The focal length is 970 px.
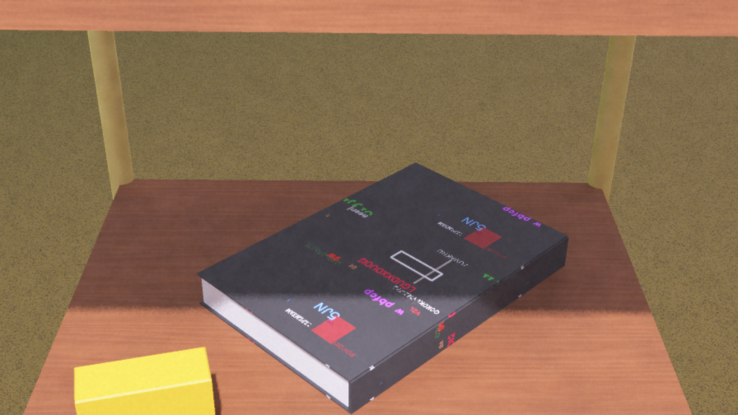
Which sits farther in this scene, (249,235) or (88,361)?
(249,235)

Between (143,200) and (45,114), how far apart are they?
7.398 ft

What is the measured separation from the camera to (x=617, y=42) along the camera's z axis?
0.626 metres

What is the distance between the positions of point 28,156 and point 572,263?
2.218 m

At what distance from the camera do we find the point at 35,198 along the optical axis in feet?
7.829

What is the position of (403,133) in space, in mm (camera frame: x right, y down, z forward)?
(95, -205, 2693)

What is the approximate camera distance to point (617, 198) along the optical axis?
2.413m

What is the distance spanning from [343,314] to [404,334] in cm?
3.6

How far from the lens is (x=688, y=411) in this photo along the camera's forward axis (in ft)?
1.629

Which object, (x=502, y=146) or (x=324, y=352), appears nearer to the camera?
(x=324, y=352)

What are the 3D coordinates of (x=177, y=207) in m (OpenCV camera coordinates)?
(-0.130, 0.000, 0.656)

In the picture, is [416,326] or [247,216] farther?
[247,216]

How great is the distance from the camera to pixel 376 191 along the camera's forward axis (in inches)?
24.97

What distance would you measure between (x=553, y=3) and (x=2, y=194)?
91.15 inches

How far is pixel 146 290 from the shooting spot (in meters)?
0.578

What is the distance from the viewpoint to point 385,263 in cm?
56.6

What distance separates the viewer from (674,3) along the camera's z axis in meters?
0.293
